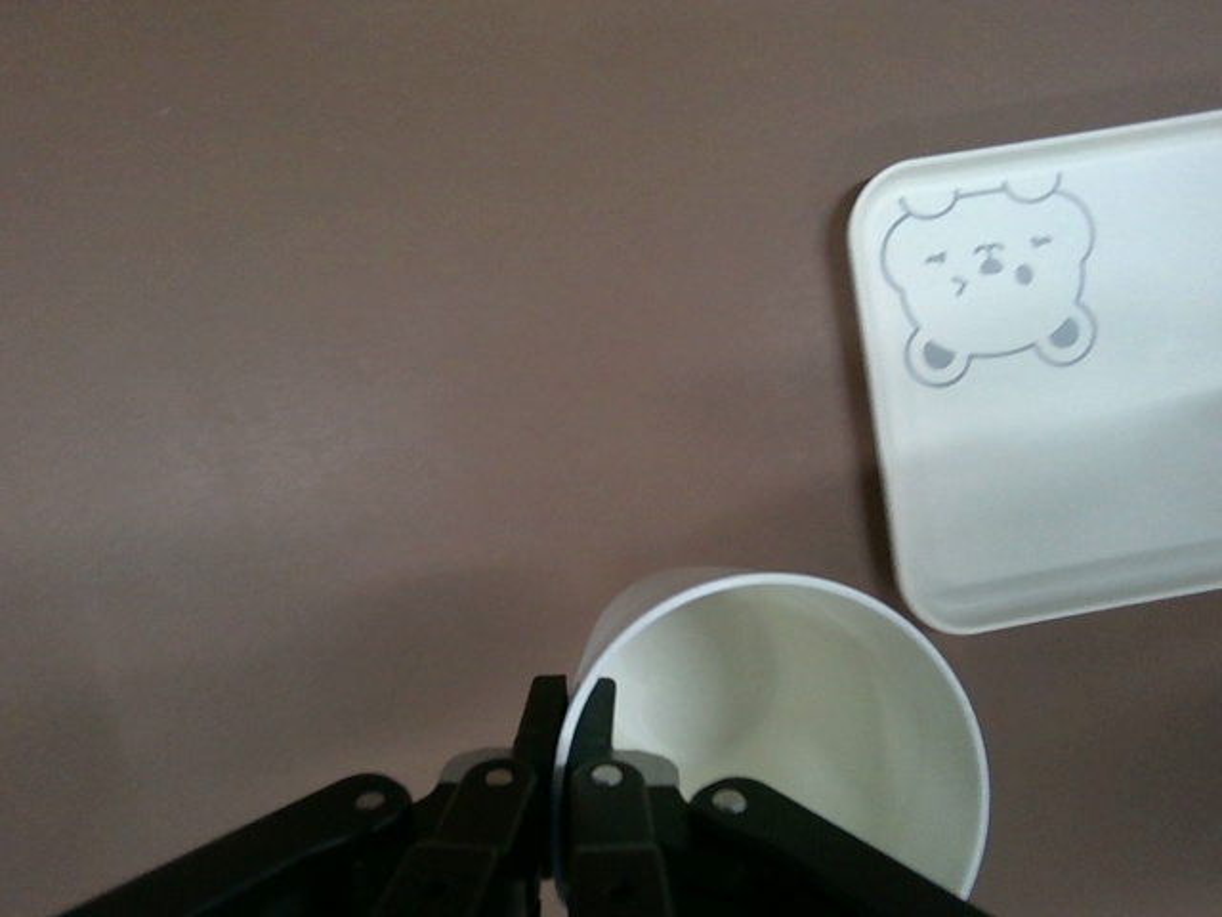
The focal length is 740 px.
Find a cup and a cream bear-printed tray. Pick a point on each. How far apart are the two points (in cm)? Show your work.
Cup: at (783, 679), depth ≈ 20.1 cm
Cream bear-printed tray: at (1037, 277), depth ≈ 34.9 cm
Offset in the image plane ≈ 21.4 cm
Depth offset = 34.9 - 20.1 = 14.8 cm
Total distance = √(offset in the image plane² + depth offset²) = √(21.4² + 14.8²) = 26.0 cm
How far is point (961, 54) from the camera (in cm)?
34.4
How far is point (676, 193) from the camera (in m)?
0.343
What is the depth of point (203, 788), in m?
0.352
